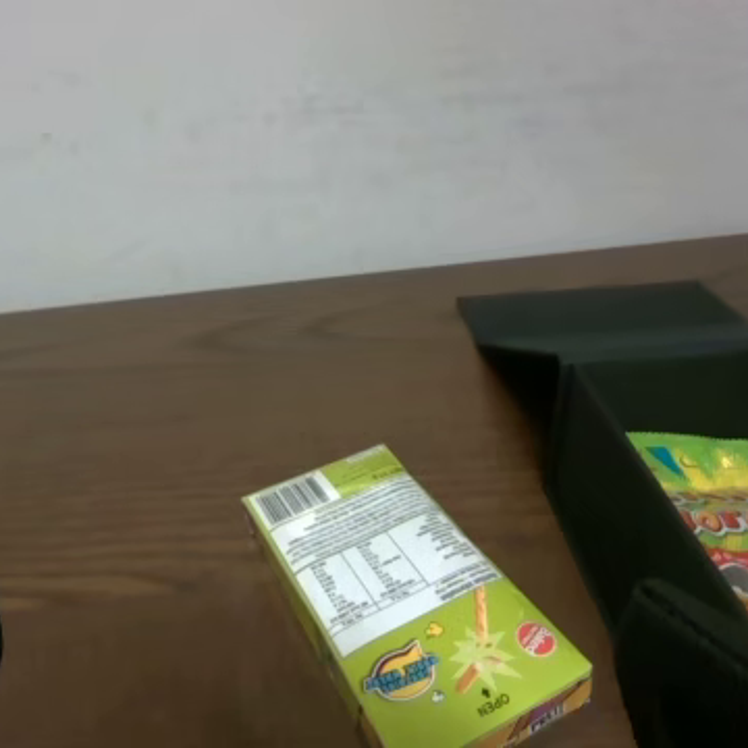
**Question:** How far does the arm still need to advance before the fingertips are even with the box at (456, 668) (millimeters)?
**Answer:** 100

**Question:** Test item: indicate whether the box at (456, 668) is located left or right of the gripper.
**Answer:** right

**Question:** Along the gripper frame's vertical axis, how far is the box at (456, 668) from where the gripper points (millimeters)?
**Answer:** 128 down

